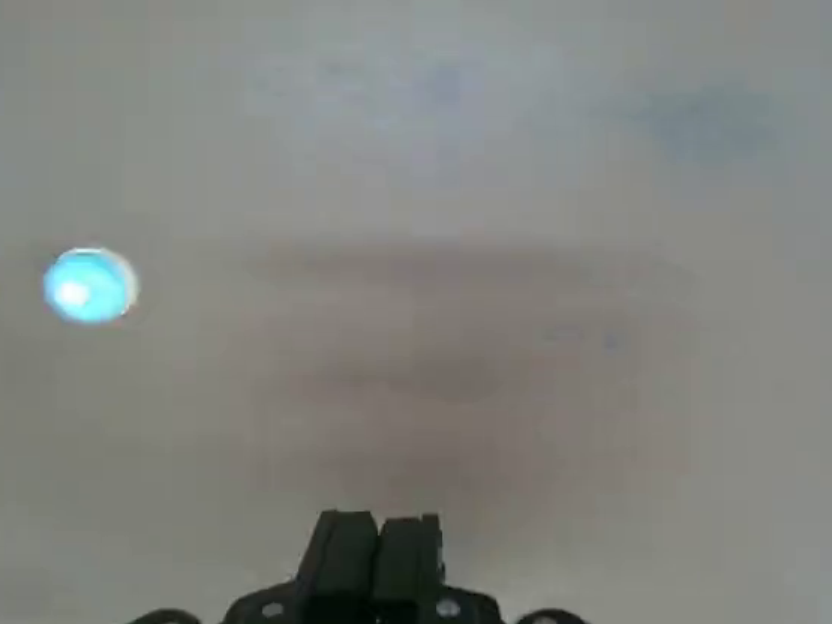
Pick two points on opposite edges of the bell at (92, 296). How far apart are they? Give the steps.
Physical size ≈ 6.4 cm
Edges: (92, 248), (92, 323)
Size in pixels = 323 - 248 = 75 px
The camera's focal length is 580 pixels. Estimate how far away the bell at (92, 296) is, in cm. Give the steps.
Depth = focal length · physical size / size in pixels = 580 · 6.4 / 75 = 49.5 cm
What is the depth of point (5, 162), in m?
0.466
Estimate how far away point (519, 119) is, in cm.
45.4
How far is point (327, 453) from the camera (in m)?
0.554
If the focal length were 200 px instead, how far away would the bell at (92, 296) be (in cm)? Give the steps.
Depth = focal length · physical size / size in pixels = 200 · 6.4 / 75 = 17.1 cm
